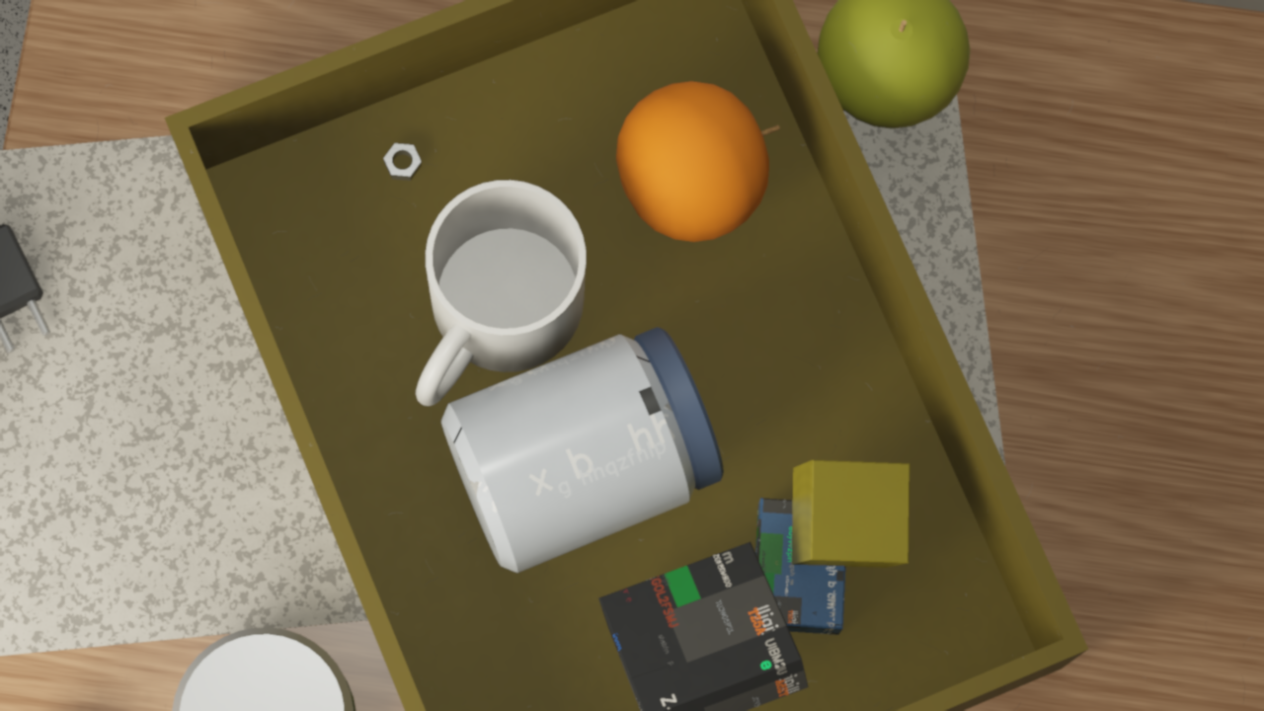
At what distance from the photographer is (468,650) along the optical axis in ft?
4.740

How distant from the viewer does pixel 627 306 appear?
1485 millimetres

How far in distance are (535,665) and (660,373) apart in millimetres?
160

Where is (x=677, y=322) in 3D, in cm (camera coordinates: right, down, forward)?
(2.3, -1.6, 148.4)

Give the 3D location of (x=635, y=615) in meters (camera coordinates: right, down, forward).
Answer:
(0.002, 0.121, 1.400)

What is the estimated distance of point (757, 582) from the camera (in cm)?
140.0

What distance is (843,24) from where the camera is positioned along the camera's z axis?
57.54 inches

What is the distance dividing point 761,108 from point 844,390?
150 millimetres

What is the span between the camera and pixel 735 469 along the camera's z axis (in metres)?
1.468

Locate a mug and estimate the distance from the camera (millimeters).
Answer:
[502,282], 1482 millimeters

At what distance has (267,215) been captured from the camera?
149.0cm

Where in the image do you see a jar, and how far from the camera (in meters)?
[583,447], 1.381 meters

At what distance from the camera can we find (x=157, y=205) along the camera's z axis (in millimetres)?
1493

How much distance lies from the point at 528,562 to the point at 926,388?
0.703 feet

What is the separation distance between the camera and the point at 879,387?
4.853ft

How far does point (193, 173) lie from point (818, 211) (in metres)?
0.311
